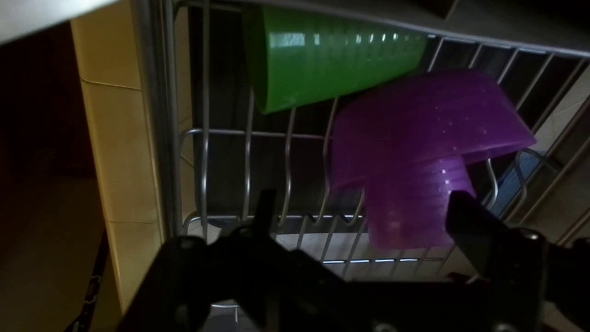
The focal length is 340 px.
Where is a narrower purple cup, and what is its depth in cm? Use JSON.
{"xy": [410, 212], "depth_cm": 20.3}
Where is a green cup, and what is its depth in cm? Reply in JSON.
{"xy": [341, 59], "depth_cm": 15.3}
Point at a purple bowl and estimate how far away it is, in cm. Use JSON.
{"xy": [424, 120], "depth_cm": 17.0}
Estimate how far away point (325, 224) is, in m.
0.333
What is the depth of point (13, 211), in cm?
101.4
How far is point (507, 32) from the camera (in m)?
0.126
